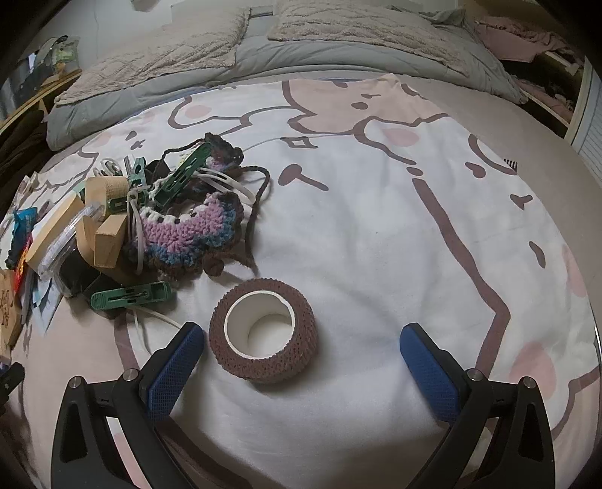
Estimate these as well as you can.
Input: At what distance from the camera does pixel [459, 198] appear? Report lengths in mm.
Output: about 141 mm
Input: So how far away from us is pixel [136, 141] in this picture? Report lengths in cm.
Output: about 25.0 cm
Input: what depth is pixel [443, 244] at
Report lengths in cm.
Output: about 12.0 cm
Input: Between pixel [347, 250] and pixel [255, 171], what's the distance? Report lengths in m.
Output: about 0.091 m
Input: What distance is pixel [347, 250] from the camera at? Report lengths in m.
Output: about 0.122 m
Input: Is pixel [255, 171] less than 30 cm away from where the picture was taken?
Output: yes
